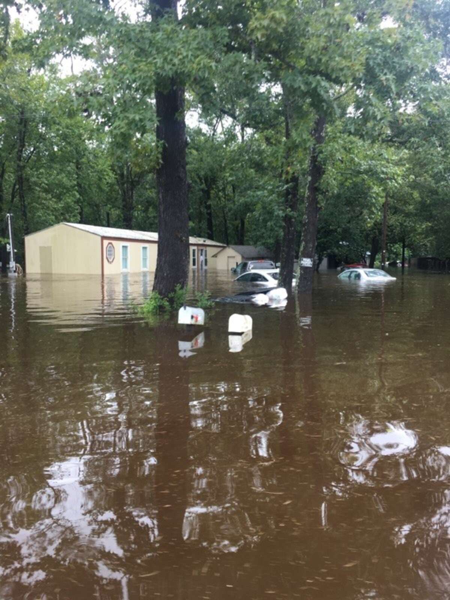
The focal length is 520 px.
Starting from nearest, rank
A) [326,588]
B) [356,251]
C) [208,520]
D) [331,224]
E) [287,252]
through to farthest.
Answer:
[326,588] < [208,520] < [287,252] < [331,224] < [356,251]

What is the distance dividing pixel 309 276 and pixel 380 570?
706 inches

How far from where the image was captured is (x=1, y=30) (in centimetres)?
1248

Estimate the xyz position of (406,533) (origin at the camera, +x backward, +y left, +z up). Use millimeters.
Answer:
(-3107, -1086, -1395)

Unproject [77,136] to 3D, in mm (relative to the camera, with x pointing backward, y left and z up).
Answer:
(-42812, 12184, 13450)

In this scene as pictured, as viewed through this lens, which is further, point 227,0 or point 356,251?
point 356,251

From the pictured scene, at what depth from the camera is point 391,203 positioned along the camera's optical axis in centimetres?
4291

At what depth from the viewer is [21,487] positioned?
148 inches

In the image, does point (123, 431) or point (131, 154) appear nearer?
point (123, 431)

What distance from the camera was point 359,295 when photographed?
20922 millimetres

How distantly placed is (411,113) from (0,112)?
26658 mm

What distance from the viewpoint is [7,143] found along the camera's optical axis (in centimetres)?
4222

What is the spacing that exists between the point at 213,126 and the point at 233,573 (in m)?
33.7

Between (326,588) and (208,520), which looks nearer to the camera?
(326,588)

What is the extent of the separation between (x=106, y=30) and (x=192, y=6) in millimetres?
2277

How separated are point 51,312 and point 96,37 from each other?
7.37 metres

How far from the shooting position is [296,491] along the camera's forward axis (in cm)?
366

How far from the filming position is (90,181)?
49.2 metres

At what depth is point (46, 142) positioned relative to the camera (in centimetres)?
4238

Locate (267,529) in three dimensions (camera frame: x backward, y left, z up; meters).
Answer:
(-3.17, -0.26, -1.40)

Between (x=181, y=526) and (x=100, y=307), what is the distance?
13.2m

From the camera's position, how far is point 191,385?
6.61 meters

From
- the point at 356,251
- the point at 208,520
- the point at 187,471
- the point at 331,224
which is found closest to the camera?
the point at 208,520
